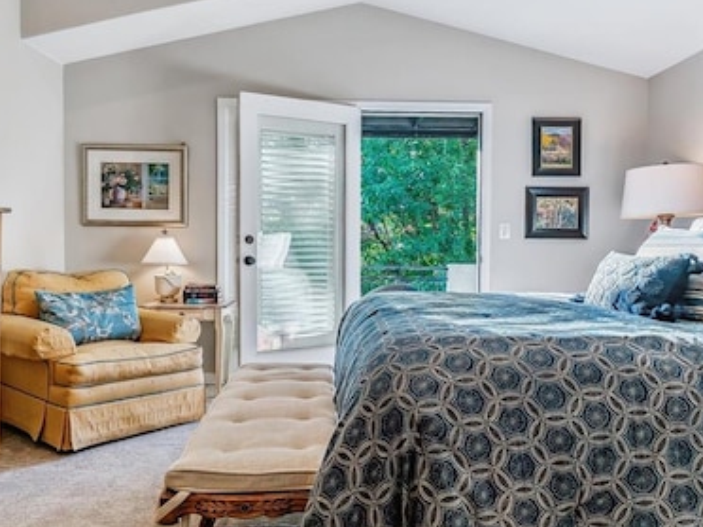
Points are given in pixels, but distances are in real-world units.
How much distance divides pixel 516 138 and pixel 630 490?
3.52 meters

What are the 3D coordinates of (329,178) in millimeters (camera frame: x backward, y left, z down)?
(-4425, 153, -611)

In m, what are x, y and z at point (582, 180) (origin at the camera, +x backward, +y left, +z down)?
(-4.50, -1.70, -0.61)

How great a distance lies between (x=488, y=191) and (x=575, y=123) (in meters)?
0.80

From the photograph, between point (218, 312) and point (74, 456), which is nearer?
point (74, 456)

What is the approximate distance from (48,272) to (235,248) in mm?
1211

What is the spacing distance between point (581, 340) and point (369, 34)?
141 inches

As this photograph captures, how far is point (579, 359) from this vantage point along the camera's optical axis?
137cm

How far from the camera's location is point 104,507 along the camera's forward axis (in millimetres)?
2427

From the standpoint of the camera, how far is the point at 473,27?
4374 millimetres

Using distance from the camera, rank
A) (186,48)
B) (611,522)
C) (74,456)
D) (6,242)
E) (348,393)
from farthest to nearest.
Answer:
(186,48), (6,242), (74,456), (348,393), (611,522)

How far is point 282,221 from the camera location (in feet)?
14.1

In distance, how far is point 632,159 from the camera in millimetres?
4491

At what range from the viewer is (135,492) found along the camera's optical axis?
2.57 meters

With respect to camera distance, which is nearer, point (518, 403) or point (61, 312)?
point (518, 403)

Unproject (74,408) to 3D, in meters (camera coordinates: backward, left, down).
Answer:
(-3.03, 1.32, 0.69)

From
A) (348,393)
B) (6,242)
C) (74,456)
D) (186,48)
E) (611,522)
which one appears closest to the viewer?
(611,522)

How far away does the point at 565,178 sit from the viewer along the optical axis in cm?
450

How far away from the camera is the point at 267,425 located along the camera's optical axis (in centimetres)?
182

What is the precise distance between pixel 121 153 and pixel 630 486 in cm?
396

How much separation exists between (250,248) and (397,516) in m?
2.99

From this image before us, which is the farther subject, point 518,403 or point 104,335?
point 104,335

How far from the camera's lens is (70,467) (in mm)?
2871
